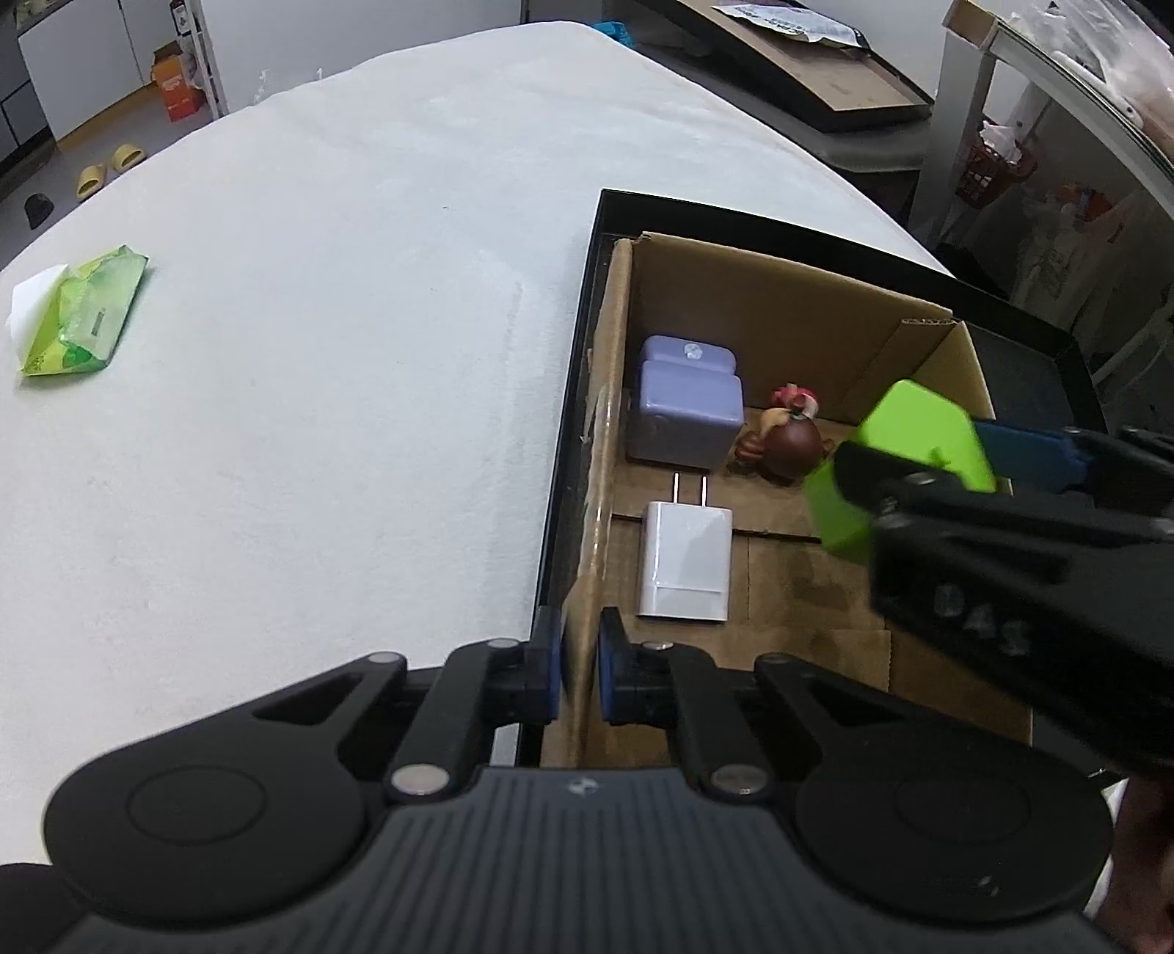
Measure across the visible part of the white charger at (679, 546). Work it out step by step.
True size ≈ 3.4 cm
Opposite edges: (643, 544), (731, 549)
Size in the image = √((731 - 643)² + (549 - 544)²) = 88 px
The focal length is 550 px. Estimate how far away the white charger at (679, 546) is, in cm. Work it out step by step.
Depth = focal length × true size / size in the image = 550 × 3.4 / 88 = 21.2 cm
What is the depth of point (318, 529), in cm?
21.6
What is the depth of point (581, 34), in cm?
46.7
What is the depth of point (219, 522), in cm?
21.3
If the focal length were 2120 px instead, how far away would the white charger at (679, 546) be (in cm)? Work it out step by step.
Depth = focal length × true size / size in the image = 2120 × 3.4 / 88 = 81.9 cm
